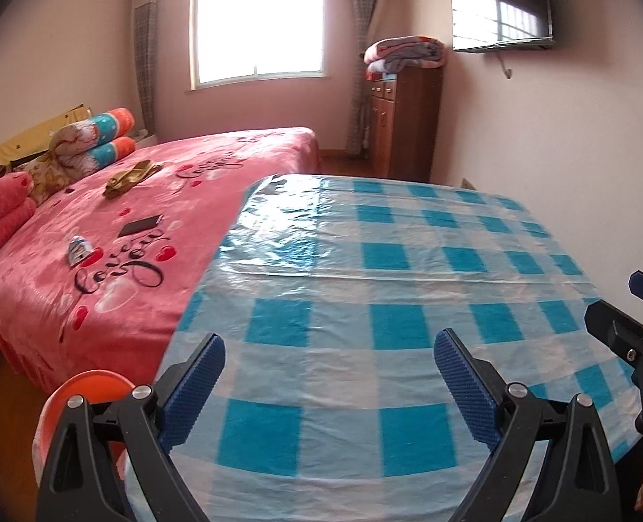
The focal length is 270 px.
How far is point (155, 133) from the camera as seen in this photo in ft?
7.987

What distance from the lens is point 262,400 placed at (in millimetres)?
182

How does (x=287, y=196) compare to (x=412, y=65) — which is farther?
(x=412, y=65)

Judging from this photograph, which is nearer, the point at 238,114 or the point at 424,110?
the point at 424,110

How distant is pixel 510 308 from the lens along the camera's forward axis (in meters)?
0.256

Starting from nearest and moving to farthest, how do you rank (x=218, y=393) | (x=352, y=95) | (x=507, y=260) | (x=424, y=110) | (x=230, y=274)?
(x=218, y=393), (x=230, y=274), (x=507, y=260), (x=424, y=110), (x=352, y=95)

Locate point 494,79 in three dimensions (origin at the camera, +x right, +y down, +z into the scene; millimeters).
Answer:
(730, -772, 782)

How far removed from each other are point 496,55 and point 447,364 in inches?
50.75

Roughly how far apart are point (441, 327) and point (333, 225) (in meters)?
0.211

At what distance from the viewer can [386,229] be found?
38.3 centimetres

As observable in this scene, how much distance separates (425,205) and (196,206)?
1.901 ft

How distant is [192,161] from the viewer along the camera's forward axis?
1.087m

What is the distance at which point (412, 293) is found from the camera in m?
0.279

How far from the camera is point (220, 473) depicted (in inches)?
5.18

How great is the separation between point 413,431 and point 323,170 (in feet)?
7.670

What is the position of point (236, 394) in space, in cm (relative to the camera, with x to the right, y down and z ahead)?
(-6.6, 10.3, 18.4)

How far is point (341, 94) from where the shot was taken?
2.314 metres

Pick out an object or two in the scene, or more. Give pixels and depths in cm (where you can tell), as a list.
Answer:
- dark phone [141,226]: 62.8 cm
- wooden cabinet [403,125]: 149.7 cm
- orange bin [102,385]
- gold cloth [131,177]: 93.1 cm
- television [501,10]
- pink bed [125,280]: 43.6 cm
